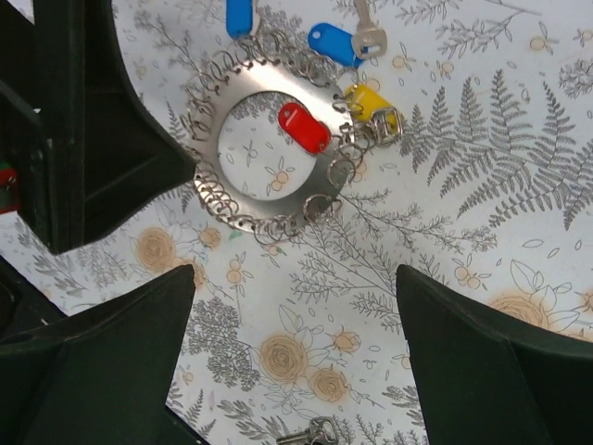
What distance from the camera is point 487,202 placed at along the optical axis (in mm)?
249

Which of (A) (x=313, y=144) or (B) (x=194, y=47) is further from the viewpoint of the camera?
(B) (x=194, y=47)

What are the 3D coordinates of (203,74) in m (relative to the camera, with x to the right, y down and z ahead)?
(-0.078, -0.127, 0.304)

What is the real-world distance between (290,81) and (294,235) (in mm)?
121

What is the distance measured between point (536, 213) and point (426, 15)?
0.157 meters

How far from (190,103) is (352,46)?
5.54 inches

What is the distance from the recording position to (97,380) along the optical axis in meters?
0.078

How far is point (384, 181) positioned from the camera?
0.268 m

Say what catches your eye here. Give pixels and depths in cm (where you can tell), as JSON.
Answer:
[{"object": "silver key", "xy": [310, 434]}, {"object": "yellow key", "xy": [371, 102], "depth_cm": 26.5}, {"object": "red key", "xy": [304, 128], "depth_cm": 27.6}, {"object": "blue key", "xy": [239, 14], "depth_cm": 28.8}, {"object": "keyring", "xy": [278, 211]}]

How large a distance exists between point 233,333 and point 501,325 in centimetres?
25.4

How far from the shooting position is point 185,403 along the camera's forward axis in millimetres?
323

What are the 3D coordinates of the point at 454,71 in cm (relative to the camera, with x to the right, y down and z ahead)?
(11.0, -10.8, 25.1)

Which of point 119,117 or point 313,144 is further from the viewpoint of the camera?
point 313,144

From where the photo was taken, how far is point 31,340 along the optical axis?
0.237 ft

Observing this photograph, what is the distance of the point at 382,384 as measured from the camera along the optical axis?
0.274m

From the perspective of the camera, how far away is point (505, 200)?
0.246m

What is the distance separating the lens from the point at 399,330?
0.269m
